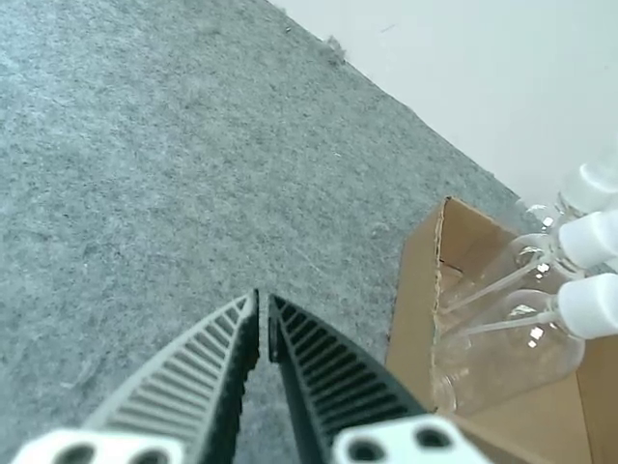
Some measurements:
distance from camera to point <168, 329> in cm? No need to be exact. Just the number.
20

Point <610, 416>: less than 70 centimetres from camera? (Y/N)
Y

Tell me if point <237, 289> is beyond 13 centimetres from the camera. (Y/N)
Y

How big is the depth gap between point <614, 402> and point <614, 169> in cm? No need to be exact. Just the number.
8

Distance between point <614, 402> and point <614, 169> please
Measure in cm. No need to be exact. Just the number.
17

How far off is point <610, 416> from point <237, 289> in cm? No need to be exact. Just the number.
25

